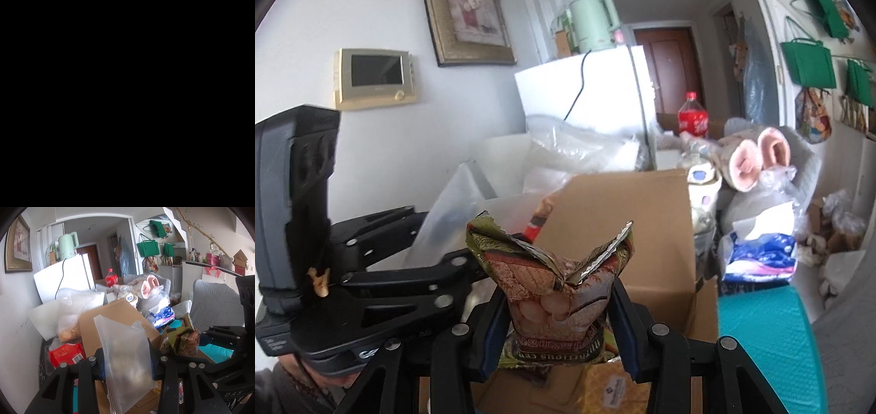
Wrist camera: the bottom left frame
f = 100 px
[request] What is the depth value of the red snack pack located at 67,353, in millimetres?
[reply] 277 mm
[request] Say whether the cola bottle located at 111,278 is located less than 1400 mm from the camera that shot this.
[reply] yes
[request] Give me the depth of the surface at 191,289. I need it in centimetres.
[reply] 136.4 cm
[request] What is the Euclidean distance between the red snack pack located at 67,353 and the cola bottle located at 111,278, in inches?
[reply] 22.2 in
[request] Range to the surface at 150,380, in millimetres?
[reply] 83 mm
